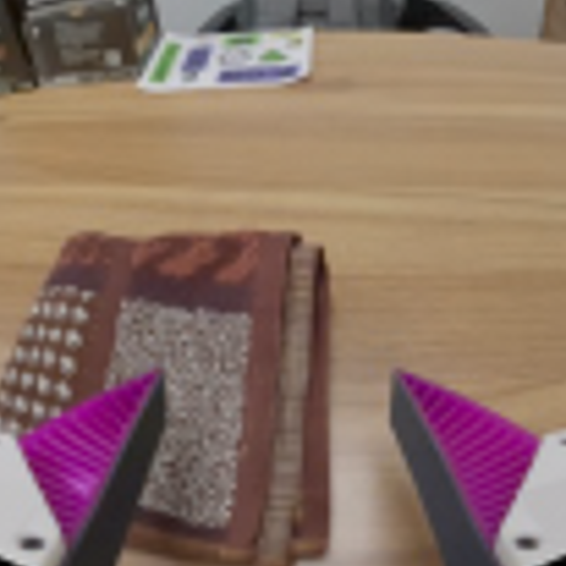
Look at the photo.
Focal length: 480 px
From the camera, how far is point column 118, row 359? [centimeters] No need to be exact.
It's roughly 25 cm from the lens.
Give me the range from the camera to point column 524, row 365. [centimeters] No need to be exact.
The camera is 27 cm from point column 524, row 365.
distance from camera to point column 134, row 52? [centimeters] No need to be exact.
Its depth is about 47 cm.
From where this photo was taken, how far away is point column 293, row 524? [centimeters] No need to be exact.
That's 20 cm.
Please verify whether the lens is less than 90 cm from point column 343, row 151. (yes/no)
Yes.
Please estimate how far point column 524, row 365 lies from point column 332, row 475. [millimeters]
Best guess: 133 mm.
